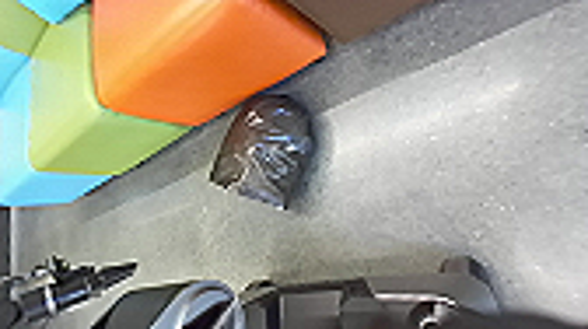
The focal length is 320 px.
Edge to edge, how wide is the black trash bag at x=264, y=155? Approximately 23.0 cm.
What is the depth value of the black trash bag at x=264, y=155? It's 85.7 cm away.
